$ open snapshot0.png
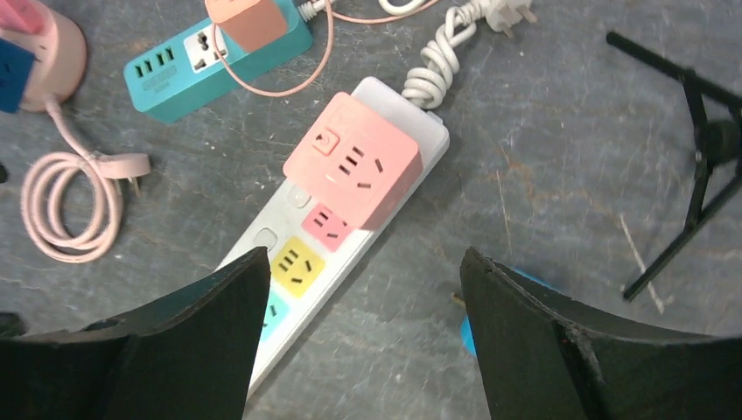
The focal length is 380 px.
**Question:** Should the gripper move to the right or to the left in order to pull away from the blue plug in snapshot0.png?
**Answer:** right

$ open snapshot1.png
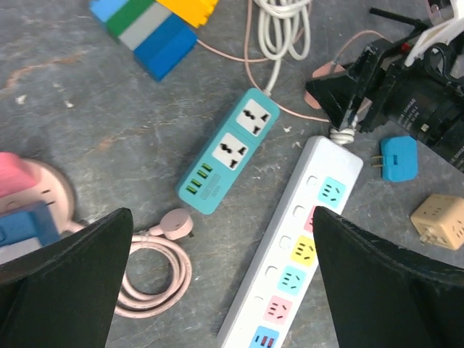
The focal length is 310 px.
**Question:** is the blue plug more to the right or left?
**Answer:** right

